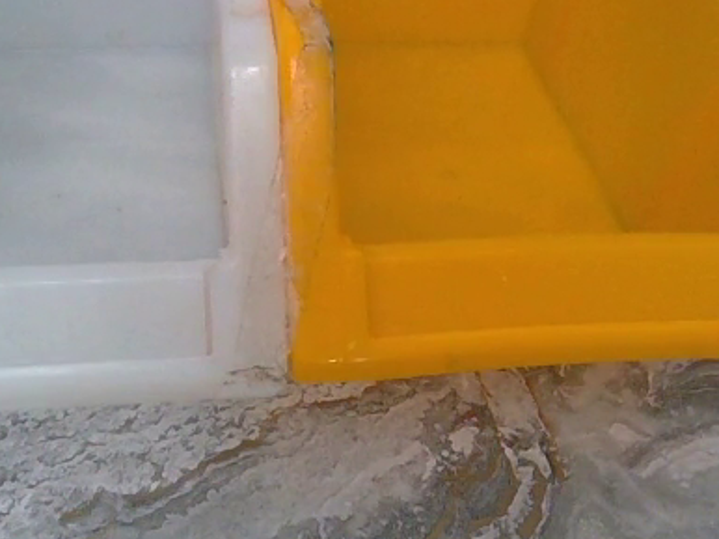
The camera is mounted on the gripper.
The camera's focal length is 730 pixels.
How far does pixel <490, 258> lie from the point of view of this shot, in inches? 6.1 inches.
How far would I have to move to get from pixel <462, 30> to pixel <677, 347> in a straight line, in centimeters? 16.5 centimeters.
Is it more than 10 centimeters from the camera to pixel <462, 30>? Yep.
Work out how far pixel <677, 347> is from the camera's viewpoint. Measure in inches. 6.5 inches.
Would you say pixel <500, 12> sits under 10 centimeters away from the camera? Nope.
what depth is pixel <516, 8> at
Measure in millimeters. 284 millimeters.
